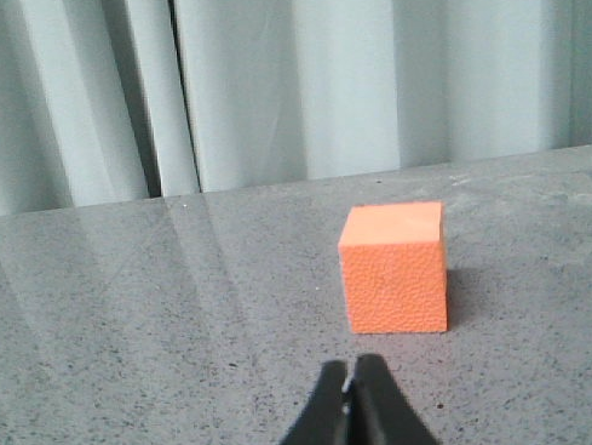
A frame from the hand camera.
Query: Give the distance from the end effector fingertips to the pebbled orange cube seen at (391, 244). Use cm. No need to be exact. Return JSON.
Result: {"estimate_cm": 22}
